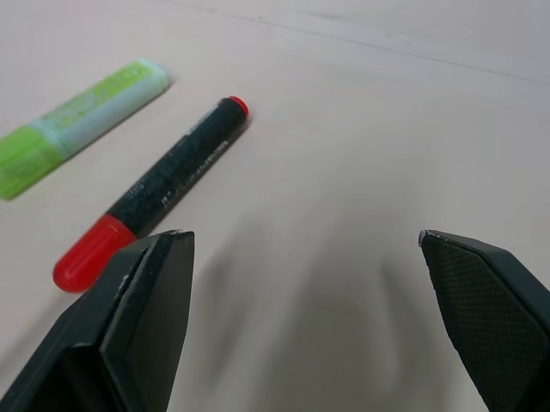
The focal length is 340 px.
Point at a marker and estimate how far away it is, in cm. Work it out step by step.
Pixel: (155, 193)
Opposite edges: (61, 288), (245, 104)
Apparent size = sqrt((245 - 61)^2 + (288 - 104)^2) = 260 px
Real size ≈ 11.7 cm
Depth = focal length * real size / apparent size = 340 * 11.7 / 260 = 15.3 cm
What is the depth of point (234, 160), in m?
0.169
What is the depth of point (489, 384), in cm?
7.0
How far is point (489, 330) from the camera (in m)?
0.070
